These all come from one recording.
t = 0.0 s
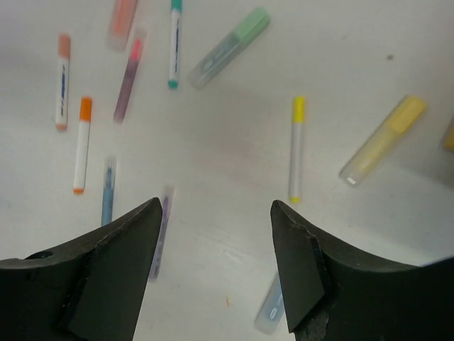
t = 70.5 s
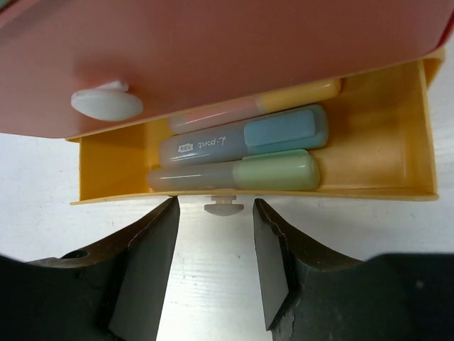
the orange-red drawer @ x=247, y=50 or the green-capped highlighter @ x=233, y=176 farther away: green-capped highlighter
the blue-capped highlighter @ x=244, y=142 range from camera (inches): 6
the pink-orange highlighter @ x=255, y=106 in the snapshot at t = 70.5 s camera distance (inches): 6
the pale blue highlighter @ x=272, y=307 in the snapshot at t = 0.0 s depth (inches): 13
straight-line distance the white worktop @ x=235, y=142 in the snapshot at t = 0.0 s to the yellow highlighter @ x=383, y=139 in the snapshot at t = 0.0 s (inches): 7
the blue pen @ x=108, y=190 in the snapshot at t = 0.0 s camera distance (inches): 14
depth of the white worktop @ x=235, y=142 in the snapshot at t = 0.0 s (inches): 13
